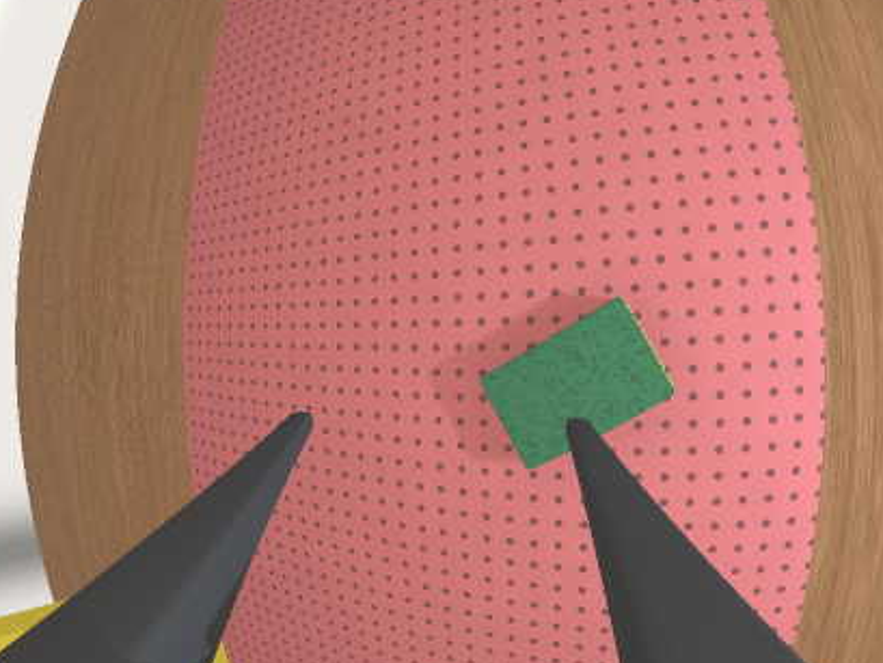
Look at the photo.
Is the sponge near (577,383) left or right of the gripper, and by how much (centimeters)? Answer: Probably 7.6 cm to the right.
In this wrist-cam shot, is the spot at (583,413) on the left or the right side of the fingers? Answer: right
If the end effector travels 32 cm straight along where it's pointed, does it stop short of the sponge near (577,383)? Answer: No
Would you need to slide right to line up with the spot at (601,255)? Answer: Yes
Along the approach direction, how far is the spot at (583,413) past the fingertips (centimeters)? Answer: The spot at (583,413): 14.1 cm.
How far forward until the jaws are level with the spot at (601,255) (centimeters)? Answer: 20.1 cm from the fingertips.
